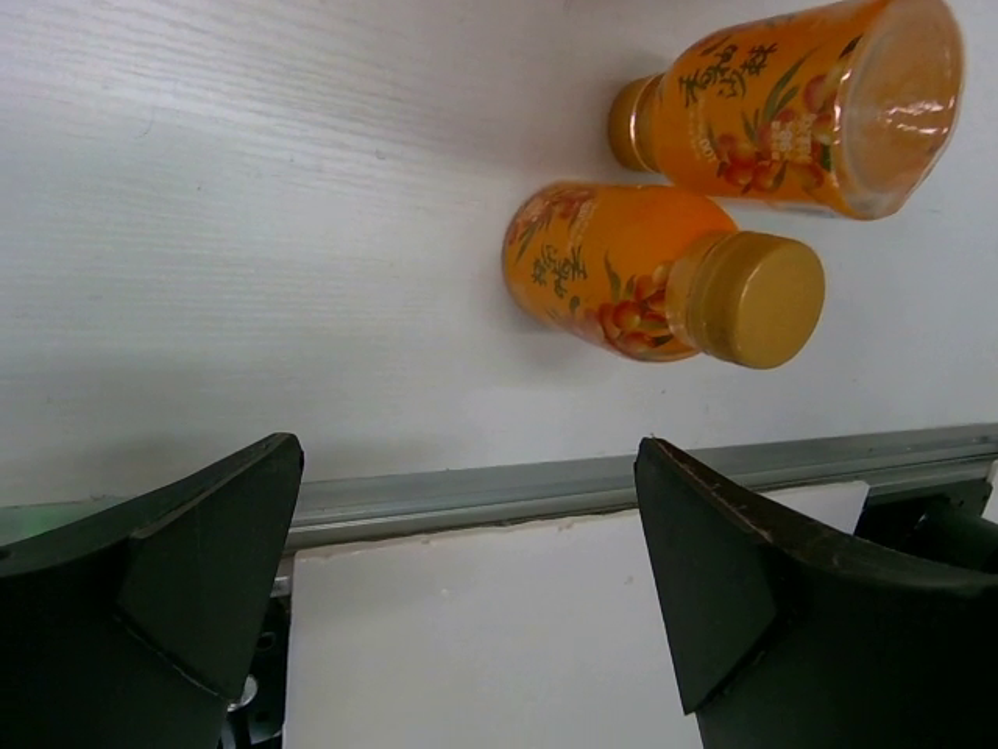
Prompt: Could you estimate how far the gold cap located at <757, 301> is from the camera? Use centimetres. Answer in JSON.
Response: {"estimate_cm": 17.1}

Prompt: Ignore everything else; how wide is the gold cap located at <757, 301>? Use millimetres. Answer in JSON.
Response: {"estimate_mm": 40}

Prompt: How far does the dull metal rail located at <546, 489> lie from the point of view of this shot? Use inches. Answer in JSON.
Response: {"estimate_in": 12.4}

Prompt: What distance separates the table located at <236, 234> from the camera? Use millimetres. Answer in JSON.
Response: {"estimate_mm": 212}

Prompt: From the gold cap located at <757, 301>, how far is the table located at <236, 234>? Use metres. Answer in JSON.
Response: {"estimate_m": 0.170}

